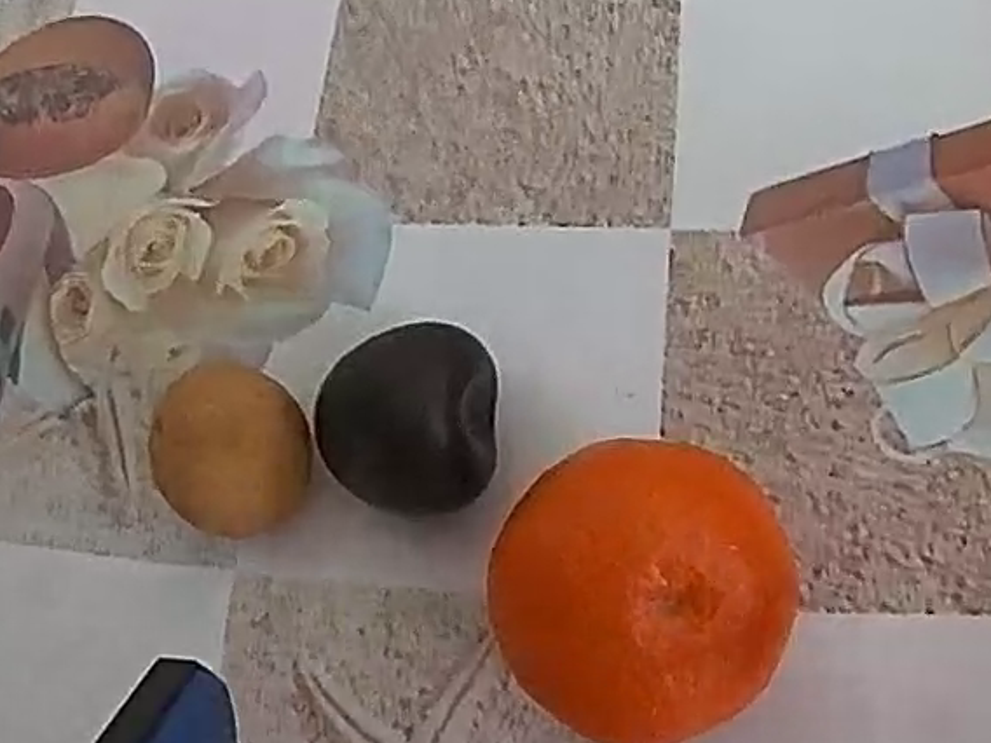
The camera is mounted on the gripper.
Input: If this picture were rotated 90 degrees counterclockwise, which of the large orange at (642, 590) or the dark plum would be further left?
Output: the dark plum
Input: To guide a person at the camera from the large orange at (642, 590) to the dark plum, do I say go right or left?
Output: left
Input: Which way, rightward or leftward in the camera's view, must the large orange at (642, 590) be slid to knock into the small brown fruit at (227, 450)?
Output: leftward
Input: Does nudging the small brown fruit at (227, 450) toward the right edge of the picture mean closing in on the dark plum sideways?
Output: yes
